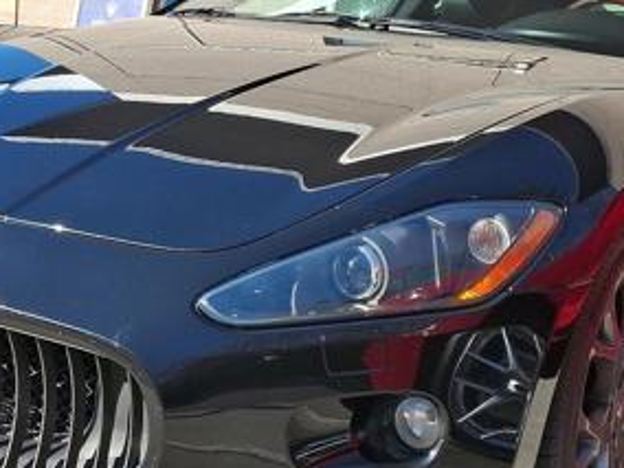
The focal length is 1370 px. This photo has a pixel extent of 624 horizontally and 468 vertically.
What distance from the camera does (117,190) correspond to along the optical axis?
2.25 meters

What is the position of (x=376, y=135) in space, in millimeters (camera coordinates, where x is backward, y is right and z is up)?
(-2360, 112, 171)

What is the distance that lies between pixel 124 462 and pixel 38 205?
0.46 meters

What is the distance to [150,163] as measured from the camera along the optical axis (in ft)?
7.61

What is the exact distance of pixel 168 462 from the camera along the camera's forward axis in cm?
200

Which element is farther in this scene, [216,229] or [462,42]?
[462,42]

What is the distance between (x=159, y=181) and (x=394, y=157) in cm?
39

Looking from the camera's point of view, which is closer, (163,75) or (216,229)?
(216,229)

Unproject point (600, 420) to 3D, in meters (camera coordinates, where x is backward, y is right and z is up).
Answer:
(-2.43, 0.51, -0.33)

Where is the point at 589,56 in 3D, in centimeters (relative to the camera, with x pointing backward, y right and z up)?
(-307, 63, 40)

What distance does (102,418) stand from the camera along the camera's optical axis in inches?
81.9

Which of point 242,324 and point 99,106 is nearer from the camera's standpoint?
point 242,324

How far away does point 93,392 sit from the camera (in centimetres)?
212

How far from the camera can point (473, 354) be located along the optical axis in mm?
2052

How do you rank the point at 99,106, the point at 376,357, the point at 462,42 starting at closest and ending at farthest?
the point at 376,357, the point at 99,106, the point at 462,42

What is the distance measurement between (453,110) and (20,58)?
1.03 meters

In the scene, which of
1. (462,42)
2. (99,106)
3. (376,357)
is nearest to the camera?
(376,357)

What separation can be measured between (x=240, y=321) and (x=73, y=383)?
283mm

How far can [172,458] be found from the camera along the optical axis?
2.00 m

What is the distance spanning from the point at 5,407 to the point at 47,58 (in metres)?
1.01

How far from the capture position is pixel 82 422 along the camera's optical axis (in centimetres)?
210

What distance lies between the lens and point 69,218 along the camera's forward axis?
219 centimetres

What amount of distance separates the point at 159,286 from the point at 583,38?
1532 millimetres
